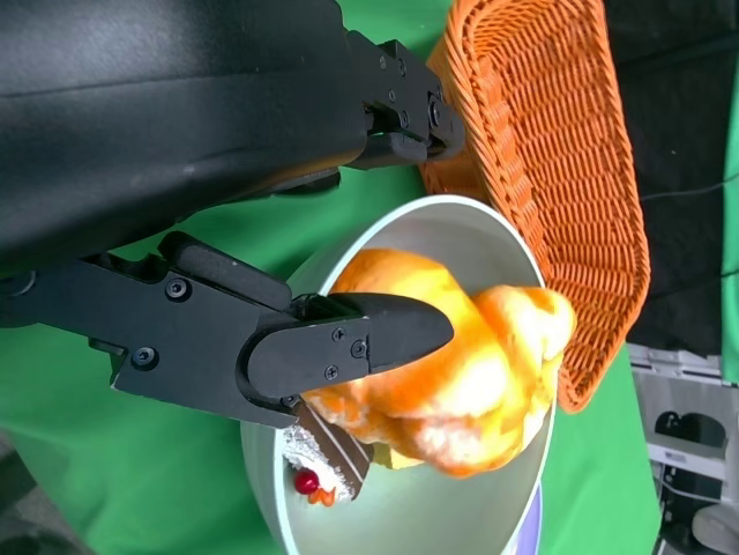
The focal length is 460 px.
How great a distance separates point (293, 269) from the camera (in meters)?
0.267

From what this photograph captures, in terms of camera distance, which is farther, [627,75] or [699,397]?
[699,397]

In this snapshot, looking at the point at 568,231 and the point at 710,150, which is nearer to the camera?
the point at 568,231

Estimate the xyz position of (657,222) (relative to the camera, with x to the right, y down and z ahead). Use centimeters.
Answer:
(53.5, -10.9, 85.4)

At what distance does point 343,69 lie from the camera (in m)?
0.100

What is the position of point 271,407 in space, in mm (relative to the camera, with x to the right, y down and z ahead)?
(-26, 31, 111)

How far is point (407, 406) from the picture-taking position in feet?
0.603

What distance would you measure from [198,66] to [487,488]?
27.0 cm

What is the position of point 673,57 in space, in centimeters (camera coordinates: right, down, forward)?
(46.7, -35.0, 70.3)

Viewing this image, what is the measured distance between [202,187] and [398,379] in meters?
0.127

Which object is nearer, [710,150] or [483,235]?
[483,235]

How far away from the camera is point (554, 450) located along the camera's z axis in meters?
0.481

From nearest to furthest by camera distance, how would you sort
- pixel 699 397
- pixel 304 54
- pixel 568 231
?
pixel 304 54, pixel 568 231, pixel 699 397

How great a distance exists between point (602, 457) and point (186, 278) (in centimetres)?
60.7

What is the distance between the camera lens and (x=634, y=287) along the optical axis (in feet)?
1.376

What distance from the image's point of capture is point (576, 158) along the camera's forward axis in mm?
398

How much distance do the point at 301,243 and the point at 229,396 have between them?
173 mm

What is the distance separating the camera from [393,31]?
0.314 meters

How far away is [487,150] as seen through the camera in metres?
0.254

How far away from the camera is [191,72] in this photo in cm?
7.4

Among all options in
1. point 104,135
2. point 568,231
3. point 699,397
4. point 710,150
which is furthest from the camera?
point 699,397

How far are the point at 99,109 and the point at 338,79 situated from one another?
0.163 ft

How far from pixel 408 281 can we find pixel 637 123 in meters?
0.786
